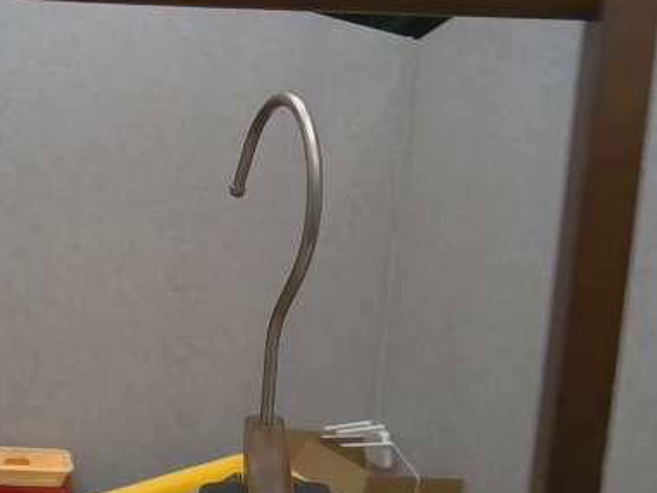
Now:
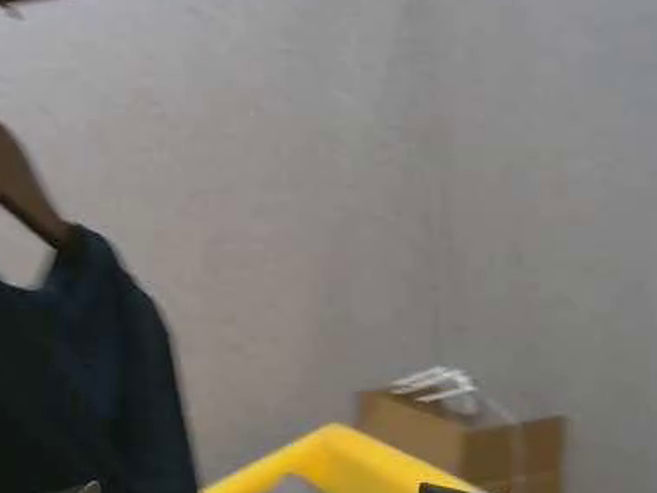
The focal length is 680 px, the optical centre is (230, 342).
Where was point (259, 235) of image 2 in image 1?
[226, 265]
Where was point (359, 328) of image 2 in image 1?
[301, 369]
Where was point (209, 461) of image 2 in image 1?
[137, 464]
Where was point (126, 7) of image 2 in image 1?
[148, 39]
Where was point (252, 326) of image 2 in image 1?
[203, 347]
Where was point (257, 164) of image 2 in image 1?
[237, 201]
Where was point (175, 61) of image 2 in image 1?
[181, 94]
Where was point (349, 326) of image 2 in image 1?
[292, 365]
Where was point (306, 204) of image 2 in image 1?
[274, 246]
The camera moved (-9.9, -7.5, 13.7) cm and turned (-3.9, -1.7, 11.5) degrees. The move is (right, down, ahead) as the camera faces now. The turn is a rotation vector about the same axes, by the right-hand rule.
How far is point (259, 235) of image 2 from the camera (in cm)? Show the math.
In image 1: (226, 265)
Lens distortion: small
Corrected for the turn = (226, 265) rotated by (3.9, 1.7, -11.5) degrees = (226, 218)
Disparity in x = 226 - 259 = -33 px
Pixels from centre = 226 - 230 = -4 px
Depth = (focal length · move right - pixels from centre · move ahead) / disparity = (680 · (-9.9) - (-4) · 13.7) / (-33) = (-6732 - (-54.8)) / (-33) = -6677.2 / (-33) = 202.3 cm
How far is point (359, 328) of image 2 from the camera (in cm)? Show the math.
In image 1: (301, 369)
Lens distortion: small
Corrected for the turn = (301, 369) rotated by (3.9, 1.7, -11.5) degrees = (321, 306)
Disparity in x = 321 - 359 = -38 px
Pixels from centre = 321 - 230 = 91 px
Depth = (focal length · move right - pixels from centre · move ahead) / disparity = (680 · (-9.9) - 91 · 13.7) / (-38) = (-6732 - 1246.7) / (-38) = -7978.7 / (-38) = 210.0 cm
